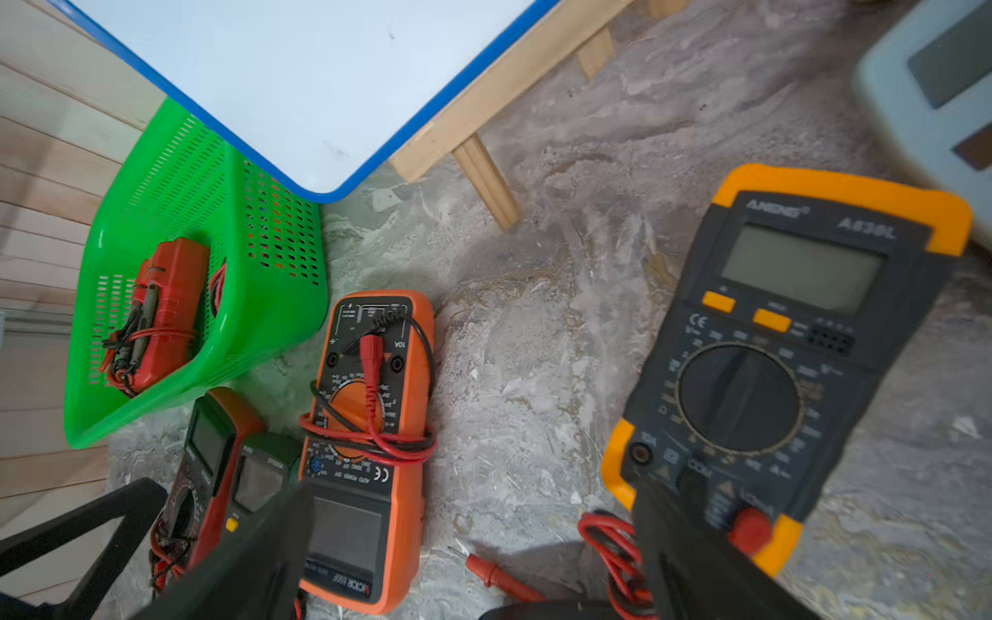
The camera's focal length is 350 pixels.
With respect to the yellow-trimmed grey multimeter seen at x=821, y=259, the red-framed multimeter seen at x=363, y=558 is positioned to the left in the frame.
Vertical direction in the photo, the red-framed multimeter seen at x=363, y=558 to the yellow-trimmed grey multimeter seen at x=821, y=259: up.
